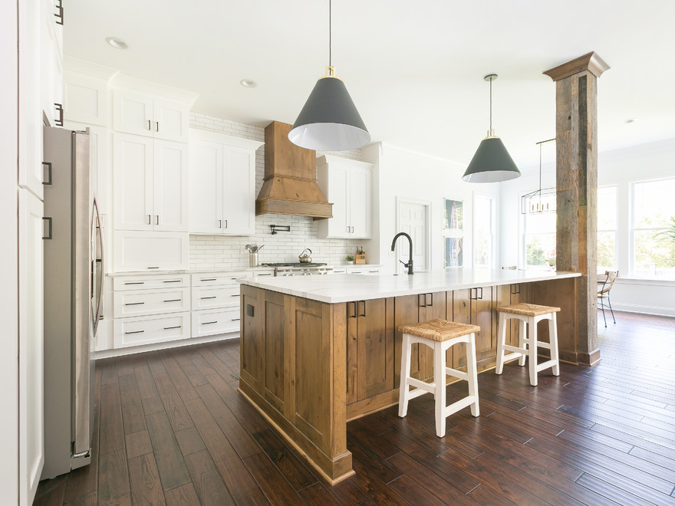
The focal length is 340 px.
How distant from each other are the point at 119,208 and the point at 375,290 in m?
3.46

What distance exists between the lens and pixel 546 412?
234cm

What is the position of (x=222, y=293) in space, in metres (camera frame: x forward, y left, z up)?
(4.54, 1.49, -0.53)

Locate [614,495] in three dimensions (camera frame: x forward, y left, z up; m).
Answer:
(1.52, -1.27, -1.11)

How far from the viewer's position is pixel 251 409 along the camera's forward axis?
249cm

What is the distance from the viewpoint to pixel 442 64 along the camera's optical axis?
12.1 feet

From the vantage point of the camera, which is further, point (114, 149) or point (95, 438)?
point (114, 149)

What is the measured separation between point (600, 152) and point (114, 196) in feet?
27.4

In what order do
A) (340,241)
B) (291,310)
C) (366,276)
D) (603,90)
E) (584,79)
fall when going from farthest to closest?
(340,241) > (603,90) > (584,79) > (366,276) > (291,310)

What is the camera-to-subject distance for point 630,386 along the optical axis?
2.78m

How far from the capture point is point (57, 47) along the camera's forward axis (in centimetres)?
261

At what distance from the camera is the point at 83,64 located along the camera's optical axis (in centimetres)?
363

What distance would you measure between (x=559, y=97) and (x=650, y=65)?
1.02 m

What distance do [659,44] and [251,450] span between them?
4965 mm

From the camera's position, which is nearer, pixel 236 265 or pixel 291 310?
pixel 291 310

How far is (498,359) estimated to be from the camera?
3.04 m

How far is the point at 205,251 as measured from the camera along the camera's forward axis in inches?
200

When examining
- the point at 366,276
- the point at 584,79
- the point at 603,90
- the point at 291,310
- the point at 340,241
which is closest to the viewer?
the point at 291,310

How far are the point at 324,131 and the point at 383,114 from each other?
2815 mm

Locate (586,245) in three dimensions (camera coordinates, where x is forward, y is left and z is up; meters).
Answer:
(3.42, -2.56, 0.08)

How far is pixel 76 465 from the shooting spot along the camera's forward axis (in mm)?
1841

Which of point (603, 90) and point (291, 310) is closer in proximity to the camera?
point (291, 310)

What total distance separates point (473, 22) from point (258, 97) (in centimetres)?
272
